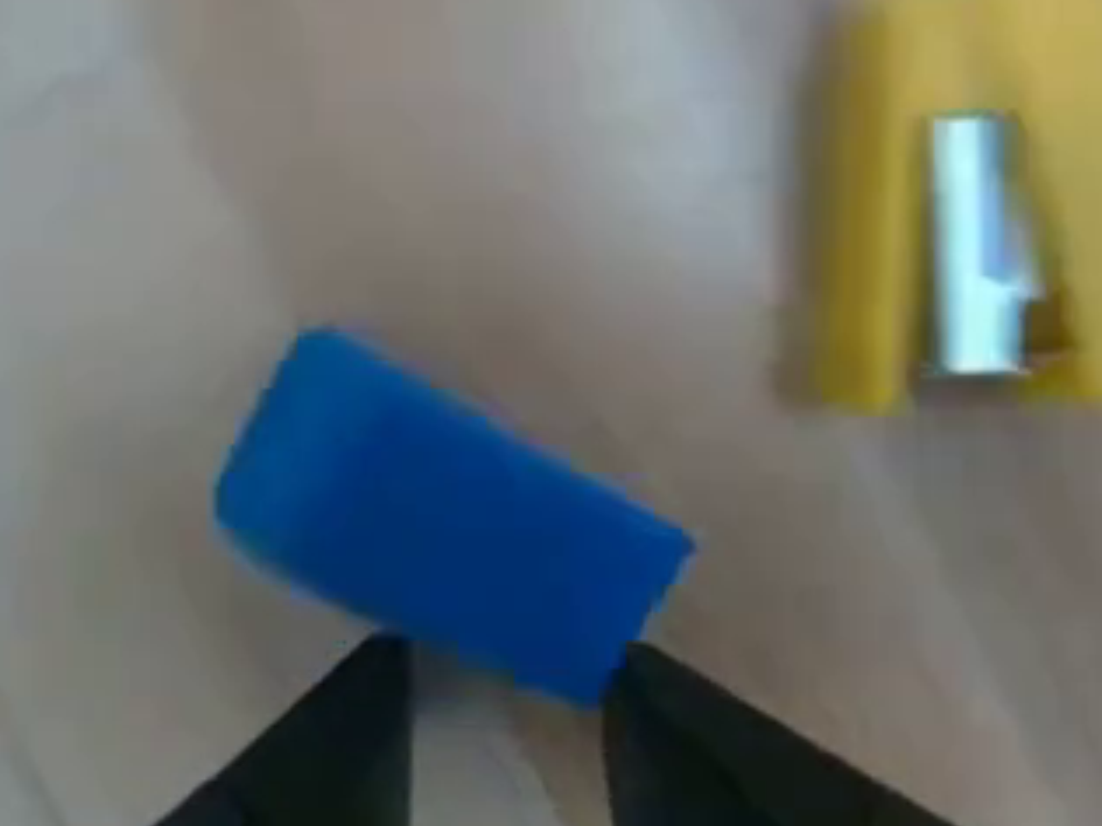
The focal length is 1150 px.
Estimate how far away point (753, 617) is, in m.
0.108
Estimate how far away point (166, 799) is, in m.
0.113
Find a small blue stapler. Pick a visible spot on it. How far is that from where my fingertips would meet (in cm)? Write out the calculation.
Where the fingertips would meet: pixel (514, 683), depth ≈ 10.9 cm
Small blue stapler: pixel (456, 540), depth ≈ 9.1 cm
Forward = object depth - fingertip depth = 9.1 - 10.9 = -1.8 cm
Right of the fingertips ≈ -0.6 cm
Down from the fingertips ≈ -1.4 cm
Total distance = sqrt(forward^2 + right^2 + down^2) = sqrt((-1.8)^2 + (-0.6)^2 + (-1.4)^2) = 2.4 cm
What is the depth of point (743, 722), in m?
0.087
